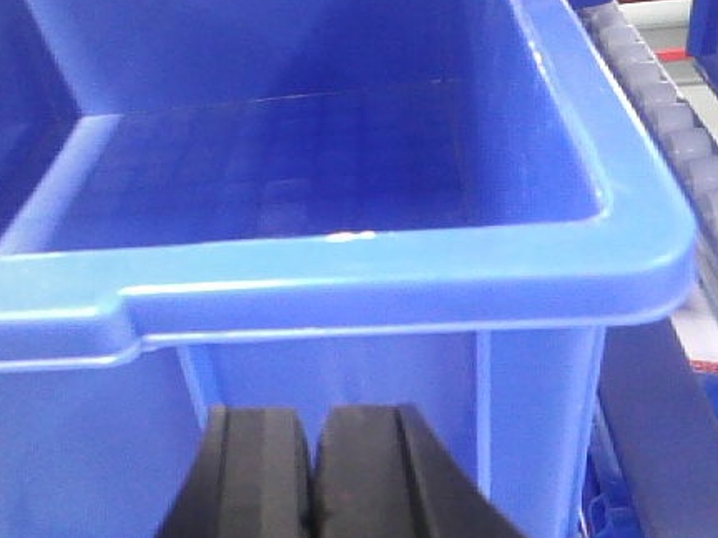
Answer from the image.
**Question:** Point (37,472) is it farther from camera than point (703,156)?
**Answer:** no

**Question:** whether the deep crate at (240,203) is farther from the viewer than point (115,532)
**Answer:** yes

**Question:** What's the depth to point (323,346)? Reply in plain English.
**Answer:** Along the camera's viewing axis, point (323,346) is 18.1 centimeters out.

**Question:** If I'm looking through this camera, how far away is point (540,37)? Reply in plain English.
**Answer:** Point (540,37) sits 25.1 centimeters from the camera.

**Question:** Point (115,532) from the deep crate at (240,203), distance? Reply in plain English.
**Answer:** The real-world distance between point (115,532) and the deep crate at (240,203) is approximately 30.4 centimeters.

